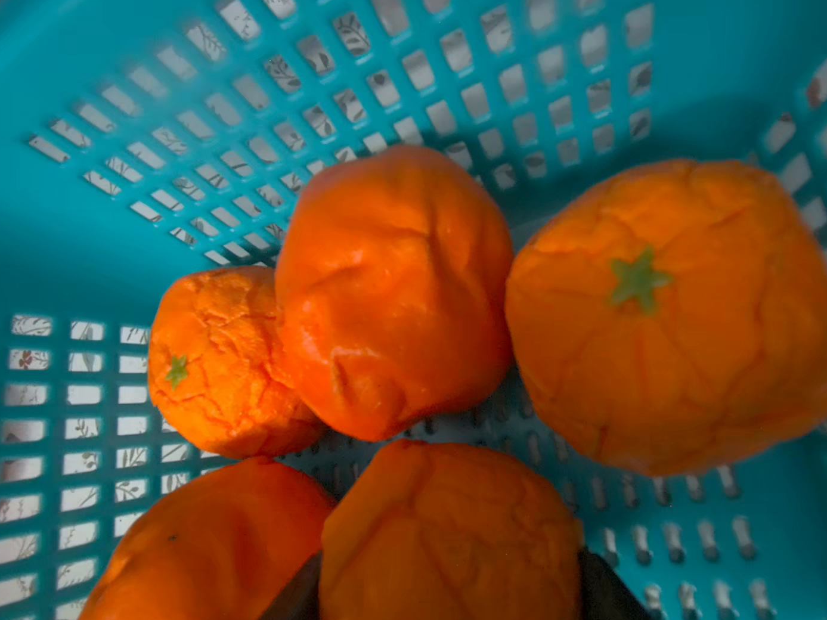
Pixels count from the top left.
aligned with the orange at [674, 298] within 1.6 inches?
1. Yes 2. No
2.
What's the camera's distance to the orange at [674, 298]?
1. 1.7 inches 2. 2.9 inches 3. 7.6 inches 4. 4.7 inches
2.
